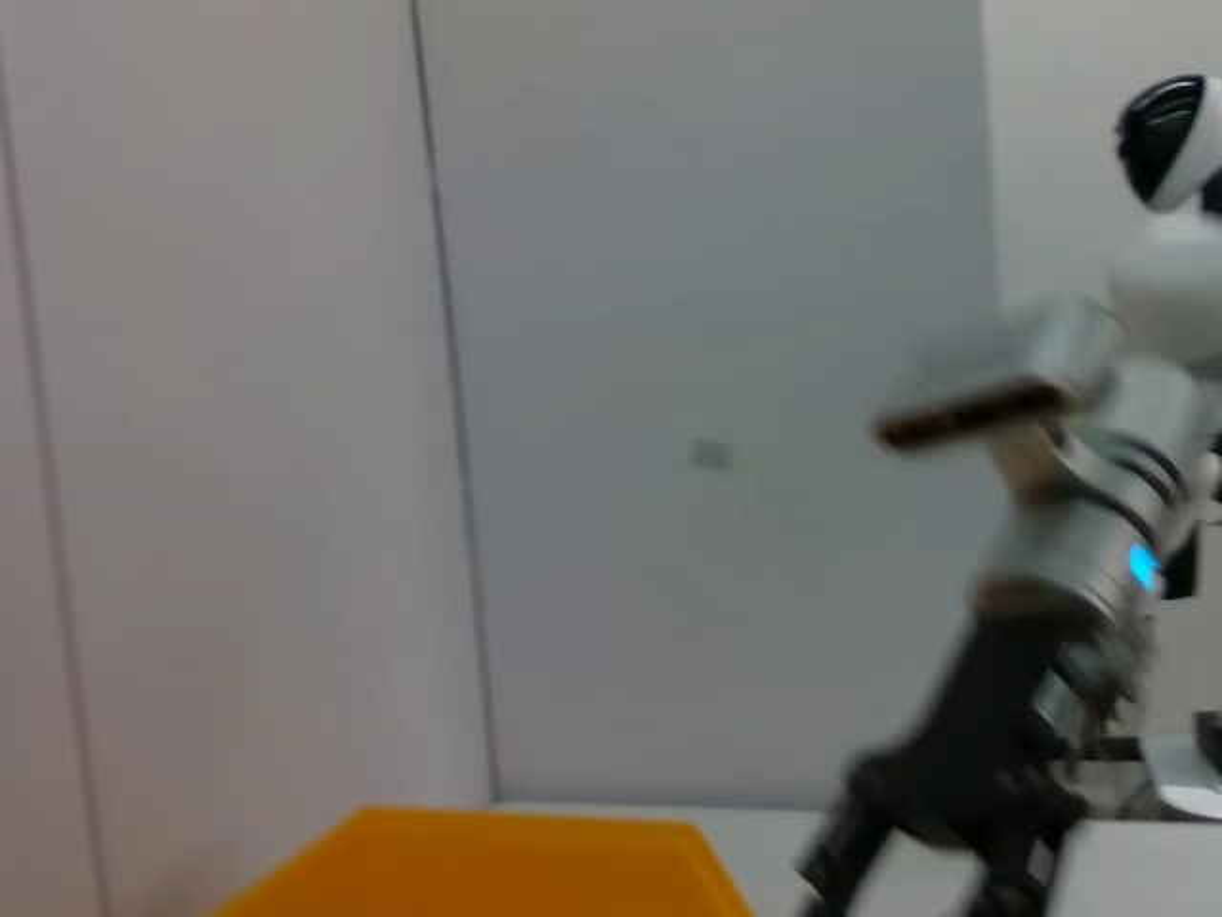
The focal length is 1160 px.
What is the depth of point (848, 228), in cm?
79.4
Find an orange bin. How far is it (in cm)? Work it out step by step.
Pixel: (388, 864)
Edge pixels: (289, 863), (718, 863)
Apparent size = 718 - 289 = 429 px
Actual size ≈ 19.6 cm
Distance from the camera = focal length * actual size / apparent size = 1160 * 19.6 / 429 = 53.0 cm
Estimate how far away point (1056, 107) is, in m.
2.089
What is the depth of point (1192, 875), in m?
0.673
